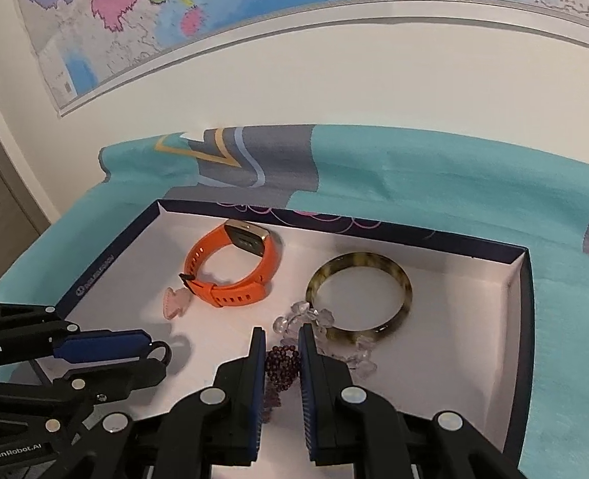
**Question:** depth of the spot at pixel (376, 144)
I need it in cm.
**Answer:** 25 cm

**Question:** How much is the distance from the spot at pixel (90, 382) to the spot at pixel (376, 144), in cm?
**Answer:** 26 cm

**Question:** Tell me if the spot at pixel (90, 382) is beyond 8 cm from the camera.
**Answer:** yes

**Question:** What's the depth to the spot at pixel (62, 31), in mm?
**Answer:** 337 mm

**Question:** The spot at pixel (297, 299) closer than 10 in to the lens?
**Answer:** yes

